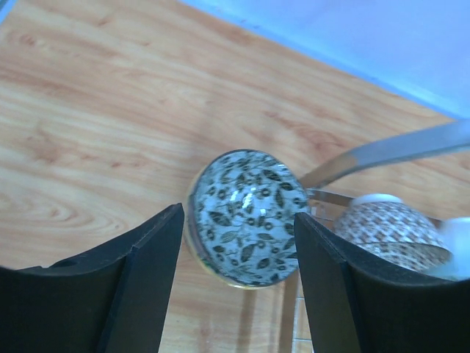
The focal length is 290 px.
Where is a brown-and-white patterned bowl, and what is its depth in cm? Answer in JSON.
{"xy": [377, 222], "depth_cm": 25.1}
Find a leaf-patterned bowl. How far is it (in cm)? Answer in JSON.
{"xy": [245, 198], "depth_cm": 29.4}
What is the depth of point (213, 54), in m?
0.41
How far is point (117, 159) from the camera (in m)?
0.33
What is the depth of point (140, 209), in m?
0.32
